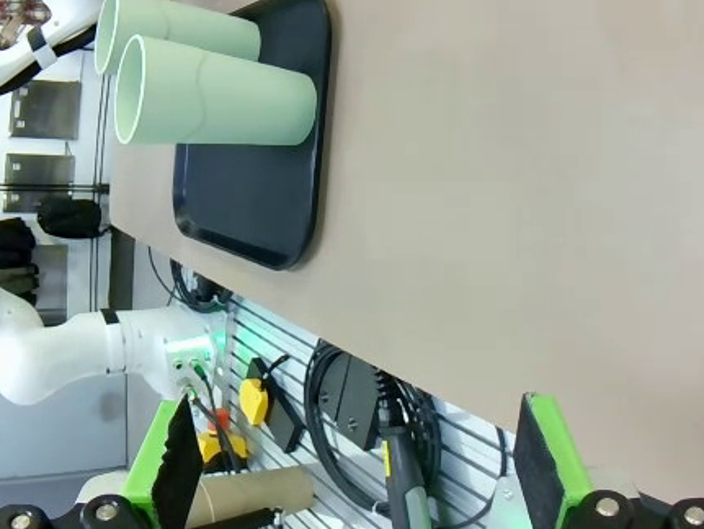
1. Is it the case that the spot at pixel (301, 440) lies farther from the camera than the spot at pixel (221, 131)?
yes
2. How far away from the viewer does the spot at pixel (361, 511) sit?
27.8 inches
3. For the spot at pixel (489, 164) and the spot at pixel (611, 13), which is farther from the camera?
the spot at pixel (489, 164)
